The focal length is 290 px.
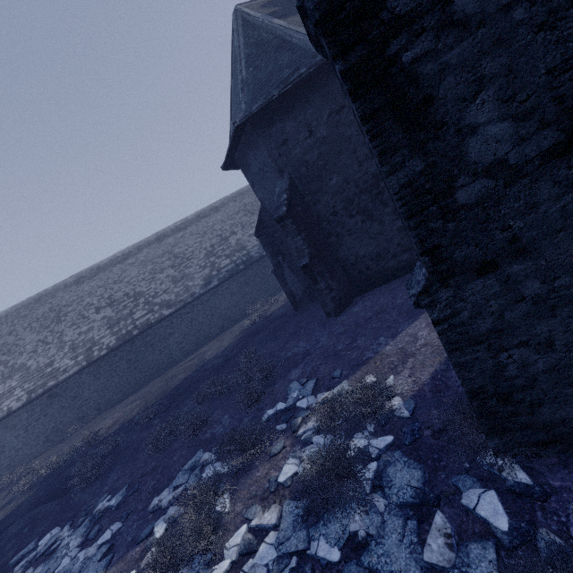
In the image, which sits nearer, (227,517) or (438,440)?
(438,440)

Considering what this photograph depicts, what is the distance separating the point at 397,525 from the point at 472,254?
302 centimetres

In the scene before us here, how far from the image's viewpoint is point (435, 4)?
2.15m

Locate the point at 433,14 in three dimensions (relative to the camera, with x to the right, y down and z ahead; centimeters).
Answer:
(112, -206, 218)

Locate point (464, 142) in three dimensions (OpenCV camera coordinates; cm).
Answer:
(149, -120, 239)

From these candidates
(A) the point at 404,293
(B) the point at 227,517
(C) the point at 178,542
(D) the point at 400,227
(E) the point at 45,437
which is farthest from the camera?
(E) the point at 45,437

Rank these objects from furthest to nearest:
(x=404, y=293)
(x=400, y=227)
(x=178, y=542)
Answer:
(x=400, y=227)
(x=404, y=293)
(x=178, y=542)

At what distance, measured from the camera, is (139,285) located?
68.0 feet

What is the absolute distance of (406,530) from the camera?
3.09 meters

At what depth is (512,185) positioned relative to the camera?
7.92 ft

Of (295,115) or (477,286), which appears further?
(295,115)

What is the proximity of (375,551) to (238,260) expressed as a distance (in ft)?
62.0

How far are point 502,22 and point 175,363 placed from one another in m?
19.3

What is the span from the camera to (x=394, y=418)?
4.50 m

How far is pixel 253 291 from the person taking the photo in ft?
67.7

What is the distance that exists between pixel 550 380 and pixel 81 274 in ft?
88.8

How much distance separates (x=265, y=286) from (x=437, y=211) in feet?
61.0

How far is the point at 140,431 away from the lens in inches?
419

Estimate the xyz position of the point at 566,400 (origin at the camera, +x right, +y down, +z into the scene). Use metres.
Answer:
(2.79, 1.14, 2.86)

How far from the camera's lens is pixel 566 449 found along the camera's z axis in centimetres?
300

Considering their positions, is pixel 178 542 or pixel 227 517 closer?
pixel 178 542

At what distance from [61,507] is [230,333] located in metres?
10.1

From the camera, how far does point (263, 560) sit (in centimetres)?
367
